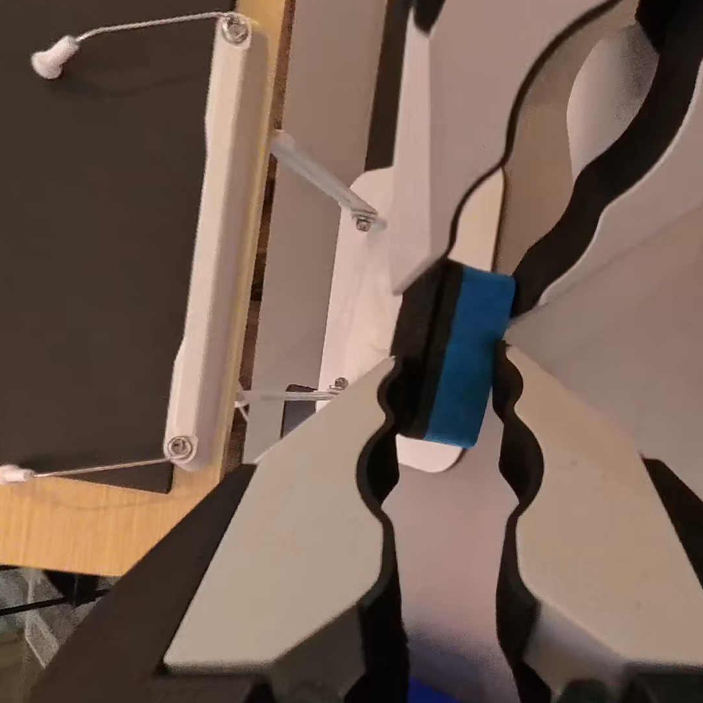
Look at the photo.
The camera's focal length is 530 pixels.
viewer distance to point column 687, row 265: 0.253 m
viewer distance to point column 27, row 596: 3.855 m
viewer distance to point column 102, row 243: 0.287 m
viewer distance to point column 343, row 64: 0.509 m
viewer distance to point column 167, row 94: 0.283 m
